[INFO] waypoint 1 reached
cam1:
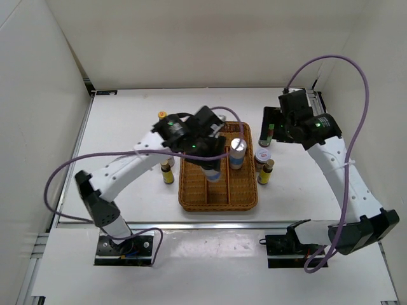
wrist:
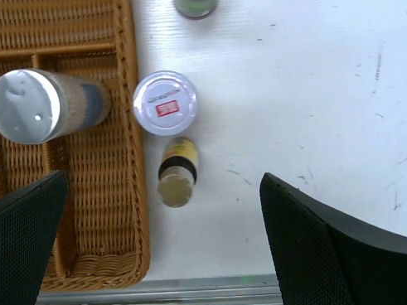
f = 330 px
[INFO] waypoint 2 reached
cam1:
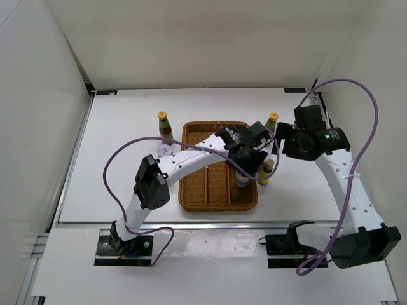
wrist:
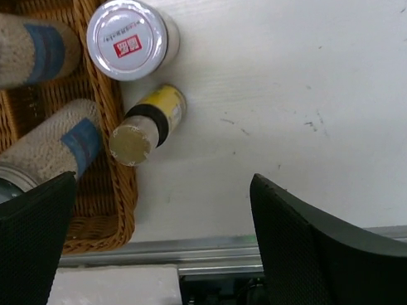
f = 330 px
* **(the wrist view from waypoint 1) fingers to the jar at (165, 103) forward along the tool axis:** 14 cm
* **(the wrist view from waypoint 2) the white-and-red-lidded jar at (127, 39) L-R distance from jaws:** left: 3 cm
